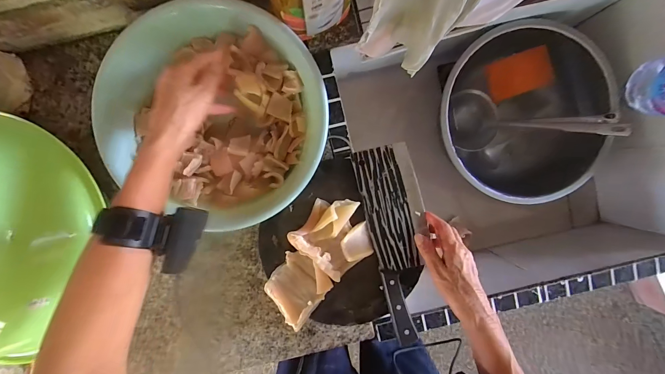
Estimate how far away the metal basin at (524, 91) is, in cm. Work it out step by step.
Opposite edges: (531, 18), (531, 204)
Actual span ≈ 36.6 cm
Span in pixels = 204 - 18 = 186 px
Focal length ≈ 290 px
Distance = focal length × actual span / span in pixels = 290 × 36.6 / 186 = 57.1 cm
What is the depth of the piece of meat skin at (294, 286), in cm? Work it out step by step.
Opposite edges: (313, 263), (278, 309)
Actual span ≈ 8.8 cm
Span in pixels = √((313 - 278)² + (309 - 263)²) = 58 px
Distance = focal length × actual span / span in pixels = 290 × 8.8 / 58 = 44.0 cm
